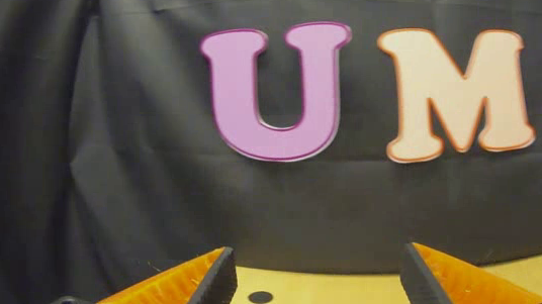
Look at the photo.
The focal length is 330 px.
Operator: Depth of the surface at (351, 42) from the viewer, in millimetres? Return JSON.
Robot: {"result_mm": 585}
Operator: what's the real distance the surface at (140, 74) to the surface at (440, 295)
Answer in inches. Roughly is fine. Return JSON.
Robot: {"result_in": 30}
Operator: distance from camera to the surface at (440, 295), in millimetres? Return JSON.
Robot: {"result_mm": 88}
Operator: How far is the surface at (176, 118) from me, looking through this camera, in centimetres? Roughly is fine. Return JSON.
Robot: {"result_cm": 69}
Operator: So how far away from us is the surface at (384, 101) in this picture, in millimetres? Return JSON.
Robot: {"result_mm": 587}
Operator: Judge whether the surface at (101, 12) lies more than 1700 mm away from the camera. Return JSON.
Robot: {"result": false}
